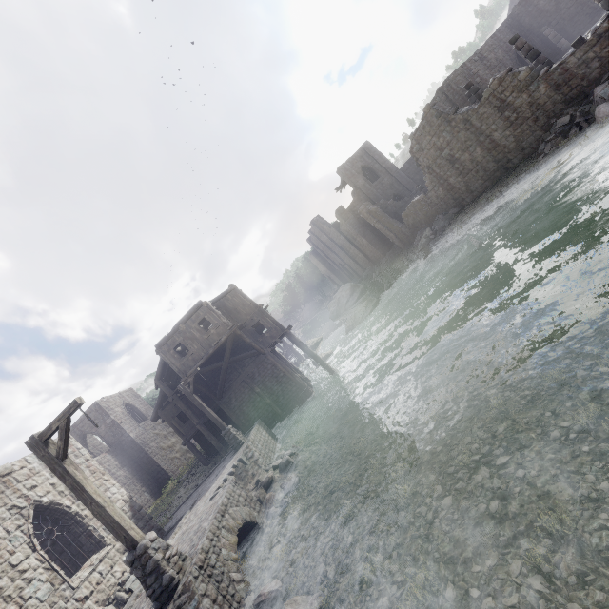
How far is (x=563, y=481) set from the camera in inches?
163

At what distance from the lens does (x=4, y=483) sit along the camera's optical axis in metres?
11.1

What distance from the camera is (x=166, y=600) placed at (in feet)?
21.9

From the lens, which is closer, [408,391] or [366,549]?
[366,549]

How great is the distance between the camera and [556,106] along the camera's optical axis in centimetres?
1593

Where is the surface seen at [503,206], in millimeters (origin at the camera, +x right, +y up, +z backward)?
(11692, 5721, -17859)

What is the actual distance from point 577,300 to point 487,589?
626 centimetres

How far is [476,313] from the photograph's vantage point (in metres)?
10.8

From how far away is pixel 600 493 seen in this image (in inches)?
146

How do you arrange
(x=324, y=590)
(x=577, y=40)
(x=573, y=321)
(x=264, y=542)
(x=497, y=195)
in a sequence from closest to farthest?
(x=324, y=590), (x=573, y=321), (x=264, y=542), (x=577, y=40), (x=497, y=195)

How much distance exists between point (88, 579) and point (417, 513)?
40.7ft

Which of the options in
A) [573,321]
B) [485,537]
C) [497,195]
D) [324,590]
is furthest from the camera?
[497,195]

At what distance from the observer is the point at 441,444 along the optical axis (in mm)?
6707

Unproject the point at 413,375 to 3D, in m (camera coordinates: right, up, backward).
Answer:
(3.90, -2.54, -10.91)

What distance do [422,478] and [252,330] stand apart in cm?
1844

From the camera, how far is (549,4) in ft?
89.7

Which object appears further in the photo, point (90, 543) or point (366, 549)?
point (90, 543)

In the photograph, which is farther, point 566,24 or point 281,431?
point 566,24

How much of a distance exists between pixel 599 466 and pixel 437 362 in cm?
625

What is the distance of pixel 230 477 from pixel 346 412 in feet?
17.1

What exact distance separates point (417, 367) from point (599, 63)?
1613 cm

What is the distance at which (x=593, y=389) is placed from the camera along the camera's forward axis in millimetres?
4895

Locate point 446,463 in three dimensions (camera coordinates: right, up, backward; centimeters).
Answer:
(283, -317, -605)
